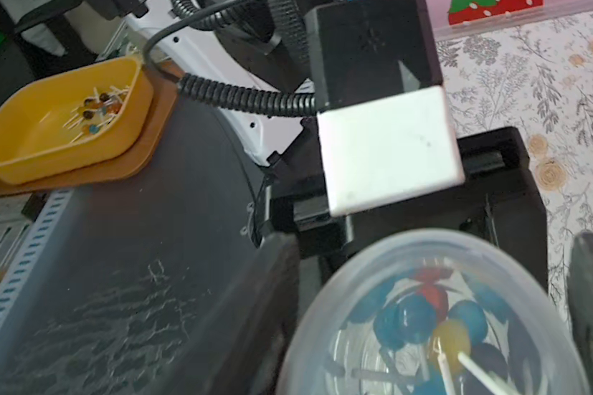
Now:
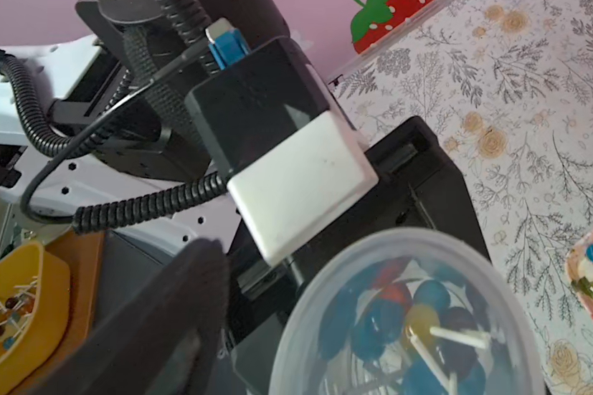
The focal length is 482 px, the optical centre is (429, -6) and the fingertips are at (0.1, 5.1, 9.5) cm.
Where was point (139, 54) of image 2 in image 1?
out of view
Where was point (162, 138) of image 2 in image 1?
[271, 43]
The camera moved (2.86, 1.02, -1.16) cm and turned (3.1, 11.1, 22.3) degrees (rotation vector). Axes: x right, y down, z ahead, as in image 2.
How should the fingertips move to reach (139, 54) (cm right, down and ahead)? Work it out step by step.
In image 1: out of view, so can't triangulate
Depth by eye: about 19.4 cm
Right of the camera = (x - centre x) * depth / focal length = (139 - 429) * 19.4 / 482 = -11.7 cm
Down from the camera = (y - centre y) * depth / focal length = (54 - (-6)) * 19.4 / 482 = 2.4 cm
From the fingertips = (right, down, depth) - fingertips = (-11.7, 2.4, 19.4) - (0.1, 5.1, 9.5) = (-11.8, -2.7, 9.9) cm
If I closed now, would that point be between the fingertips? no
